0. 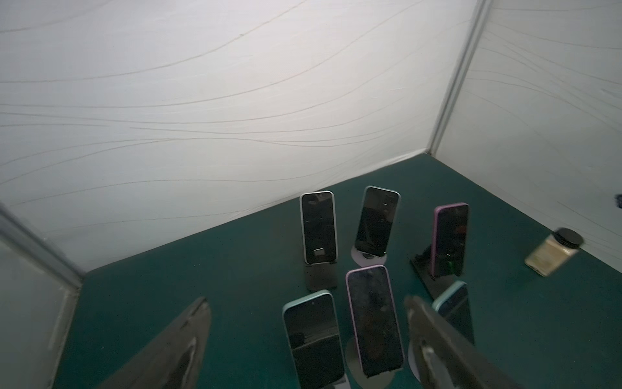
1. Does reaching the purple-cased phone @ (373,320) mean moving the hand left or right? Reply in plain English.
I'd say right.
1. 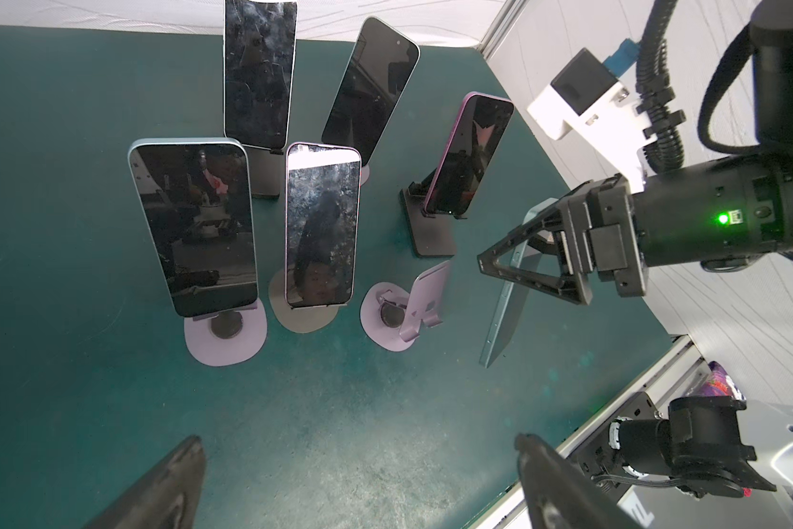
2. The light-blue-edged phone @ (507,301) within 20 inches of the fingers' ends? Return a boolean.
True
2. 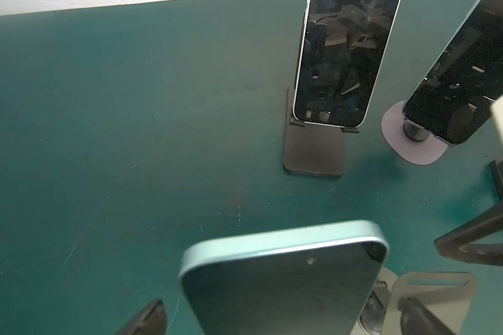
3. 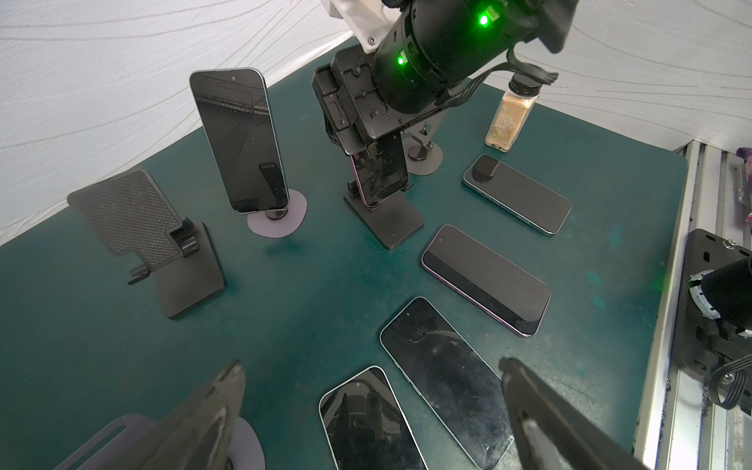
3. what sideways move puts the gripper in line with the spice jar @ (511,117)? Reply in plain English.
9 inches right.
